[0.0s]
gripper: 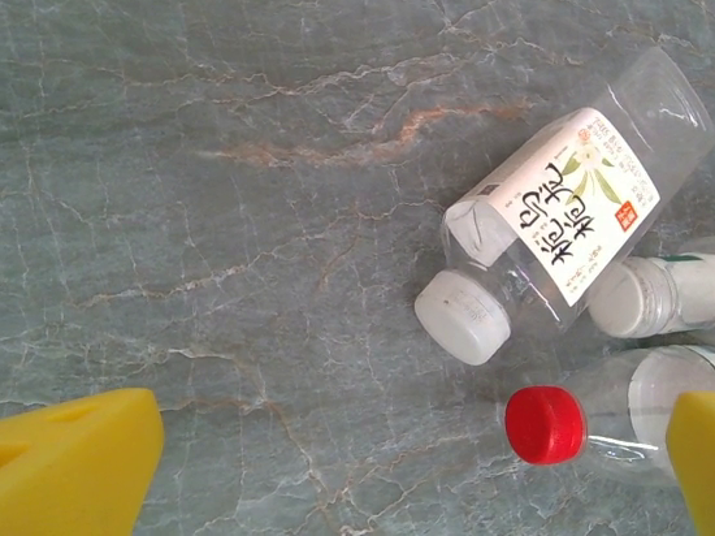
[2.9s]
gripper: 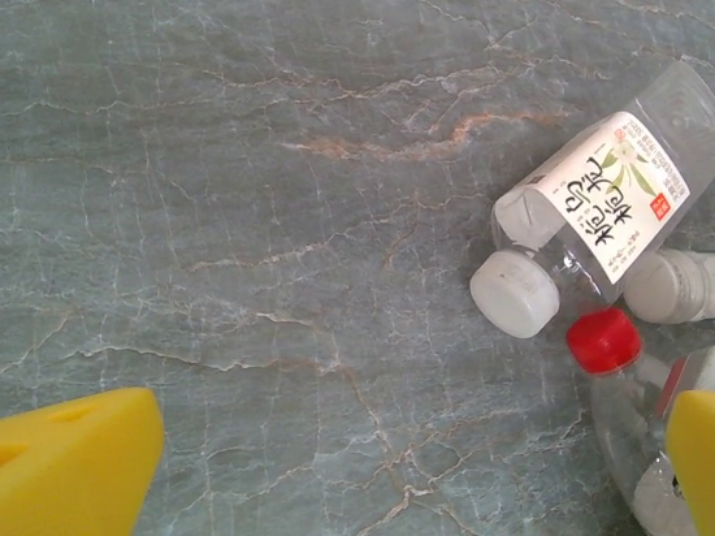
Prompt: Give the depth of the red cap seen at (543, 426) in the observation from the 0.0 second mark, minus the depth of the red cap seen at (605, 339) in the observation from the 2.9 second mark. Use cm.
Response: -4.2 centimetres

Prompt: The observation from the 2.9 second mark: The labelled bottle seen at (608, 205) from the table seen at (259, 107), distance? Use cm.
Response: Approximately 17.3 centimetres

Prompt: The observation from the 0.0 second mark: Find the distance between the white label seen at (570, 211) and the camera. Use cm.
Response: Approximately 22.4 centimetres

